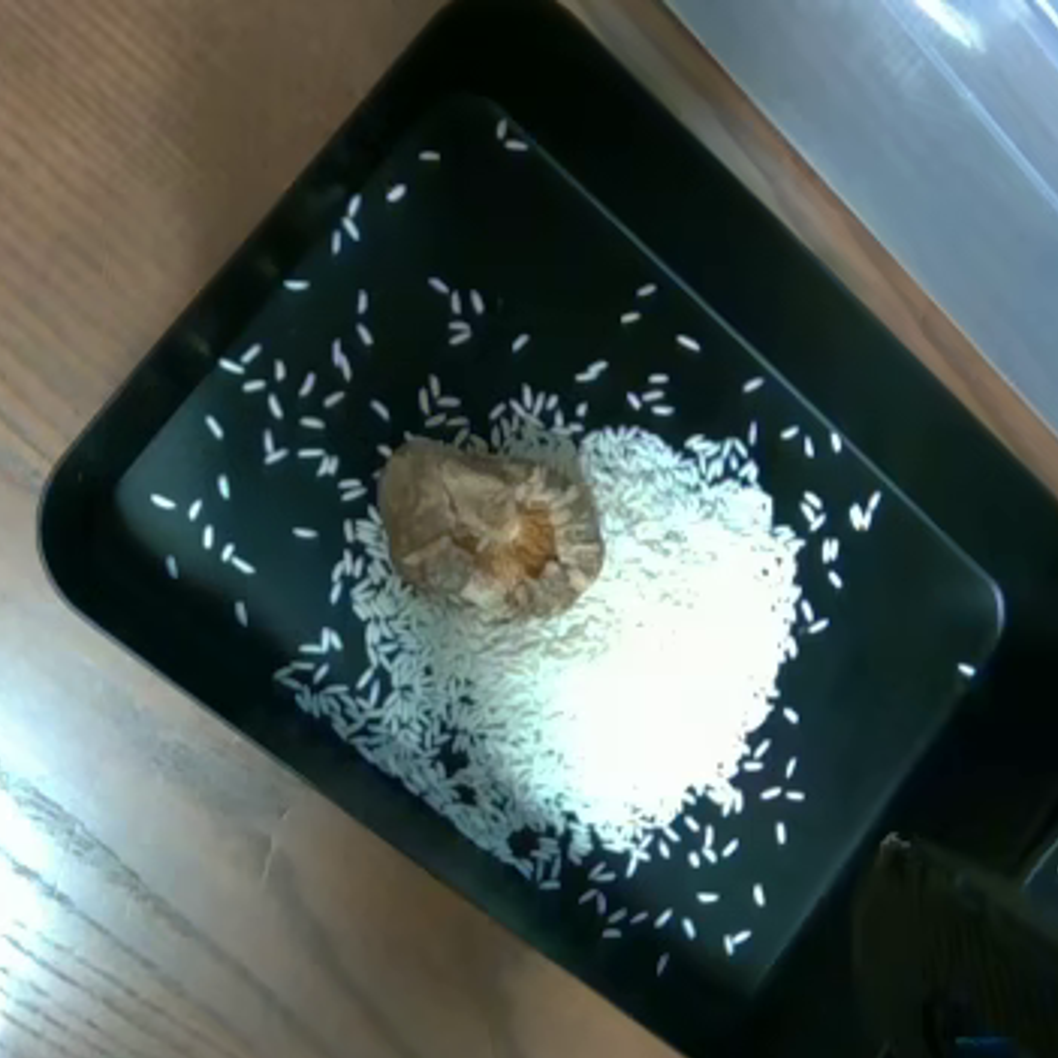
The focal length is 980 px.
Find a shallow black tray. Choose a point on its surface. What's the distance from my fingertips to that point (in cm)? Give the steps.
Where the fingertips would meet: at (389, 890), depth ≈ 9.5 cm
Shallow black tray: at (583, 215), depth ≈ 28.1 cm
Forward = object depth - fingertip depth = 28.1 - 9.5 = 18.6 cm
Right of the fingertips ≈ 5.4 cm
Down from the fingertips ≈ -12.8 cm
Total distance = sqrt(forward^2 + right^2 + down^2) = sqrt(18.6^2 + 5.4^2 + (-12.8)^2) = 23.2 cm
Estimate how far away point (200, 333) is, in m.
0.248
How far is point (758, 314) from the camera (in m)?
0.285
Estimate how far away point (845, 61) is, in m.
0.260
